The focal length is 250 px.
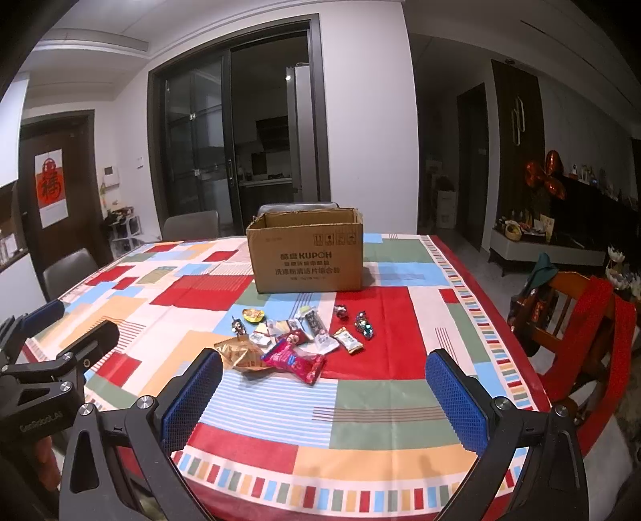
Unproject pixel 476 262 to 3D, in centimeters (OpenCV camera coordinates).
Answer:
(166.8, -14.9, 233.8)

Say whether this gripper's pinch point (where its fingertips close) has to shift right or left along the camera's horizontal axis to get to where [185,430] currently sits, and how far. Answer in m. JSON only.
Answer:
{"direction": "left", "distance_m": 0.050}

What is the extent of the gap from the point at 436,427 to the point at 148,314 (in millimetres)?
608

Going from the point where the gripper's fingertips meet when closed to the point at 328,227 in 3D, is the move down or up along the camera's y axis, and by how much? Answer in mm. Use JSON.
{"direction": "up", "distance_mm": 127}

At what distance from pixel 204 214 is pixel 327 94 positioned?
108.6cm

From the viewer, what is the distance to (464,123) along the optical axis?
8.292 feet

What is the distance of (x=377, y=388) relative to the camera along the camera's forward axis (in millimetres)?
296

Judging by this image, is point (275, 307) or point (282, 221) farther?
point (282, 221)

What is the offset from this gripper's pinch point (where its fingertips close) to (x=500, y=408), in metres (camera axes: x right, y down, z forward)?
(0.057, 0.007, -0.072)

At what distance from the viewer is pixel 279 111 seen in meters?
3.116

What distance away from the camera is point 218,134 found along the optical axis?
5.179 feet

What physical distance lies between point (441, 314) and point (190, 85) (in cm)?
234.7

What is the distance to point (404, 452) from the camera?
0.208m

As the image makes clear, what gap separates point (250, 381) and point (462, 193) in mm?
3687

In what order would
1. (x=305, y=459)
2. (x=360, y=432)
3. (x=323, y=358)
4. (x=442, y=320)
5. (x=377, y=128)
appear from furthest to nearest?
(x=377, y=128)
(x=442, y=320)
(x=323, y=358)
(x=360, y=432)
(x=305, y=459)

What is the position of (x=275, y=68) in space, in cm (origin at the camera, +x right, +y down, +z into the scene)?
(-64.9, -277.9, 240.2)

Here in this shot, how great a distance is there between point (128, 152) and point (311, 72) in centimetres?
181.4

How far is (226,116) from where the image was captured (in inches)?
58.63

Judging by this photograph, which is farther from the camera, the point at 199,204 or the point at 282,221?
the point at 199,204

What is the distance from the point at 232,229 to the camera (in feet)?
6.373

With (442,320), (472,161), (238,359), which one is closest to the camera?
(238,359)

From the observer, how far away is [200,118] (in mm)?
1517

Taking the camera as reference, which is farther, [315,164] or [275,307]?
[315,164]

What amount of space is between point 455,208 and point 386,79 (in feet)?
8.685

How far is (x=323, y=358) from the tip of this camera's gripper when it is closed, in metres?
0.231

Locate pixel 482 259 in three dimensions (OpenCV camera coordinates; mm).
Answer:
(1785, -180, 2366)

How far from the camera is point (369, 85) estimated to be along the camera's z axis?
122.0 cm
